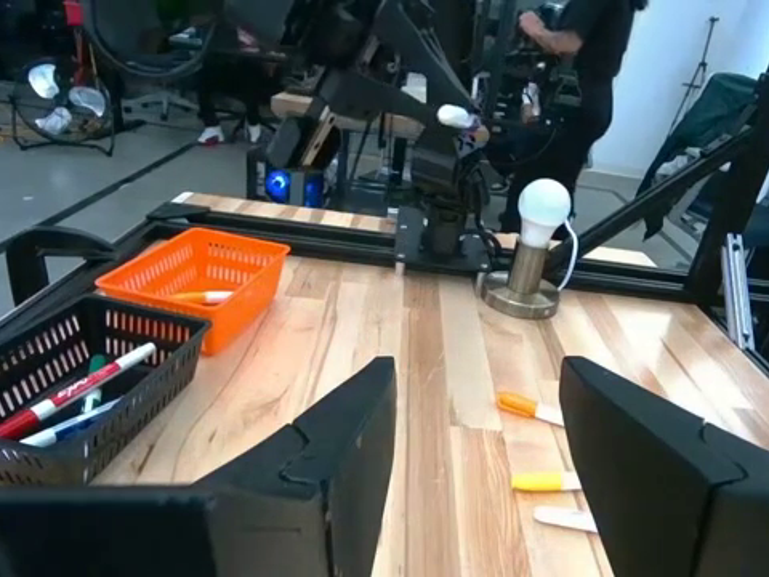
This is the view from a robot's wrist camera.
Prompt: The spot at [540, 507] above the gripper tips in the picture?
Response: no

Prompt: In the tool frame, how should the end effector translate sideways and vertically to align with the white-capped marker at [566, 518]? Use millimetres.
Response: 78 millimetres right, 208 millimetres down

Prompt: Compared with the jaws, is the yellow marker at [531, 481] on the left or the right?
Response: right

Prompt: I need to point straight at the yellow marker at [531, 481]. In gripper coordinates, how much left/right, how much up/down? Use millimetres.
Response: 58 millimetres right, 200 millimetres down

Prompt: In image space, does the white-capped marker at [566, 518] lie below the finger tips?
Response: yes

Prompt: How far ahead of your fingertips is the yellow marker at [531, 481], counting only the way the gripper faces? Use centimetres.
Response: 20.8 centimetres

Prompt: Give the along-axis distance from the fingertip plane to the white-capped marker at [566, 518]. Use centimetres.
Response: 18.1 centimetres

